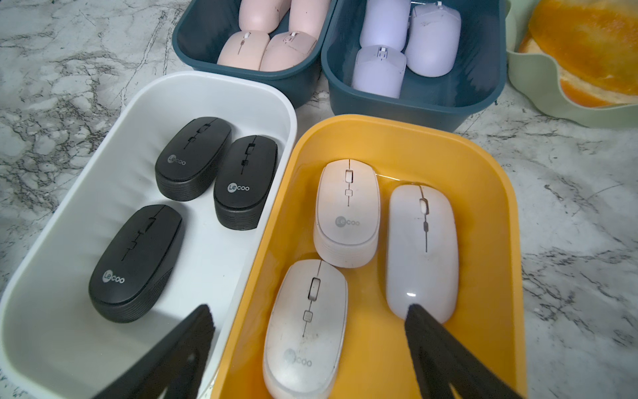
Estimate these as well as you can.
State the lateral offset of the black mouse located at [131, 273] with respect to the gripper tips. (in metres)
0.152 m to the left.
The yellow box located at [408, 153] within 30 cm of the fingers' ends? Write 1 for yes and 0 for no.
1
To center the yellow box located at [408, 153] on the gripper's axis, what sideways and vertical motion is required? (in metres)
0.086 m to the right / 0.029 m up.
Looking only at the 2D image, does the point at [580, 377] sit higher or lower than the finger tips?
Lower.
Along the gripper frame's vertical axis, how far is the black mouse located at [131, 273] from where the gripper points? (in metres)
0.051 m down.
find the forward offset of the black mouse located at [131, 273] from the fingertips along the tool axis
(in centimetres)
7.7 cm.
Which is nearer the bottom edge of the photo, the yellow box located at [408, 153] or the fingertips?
The fingertips.
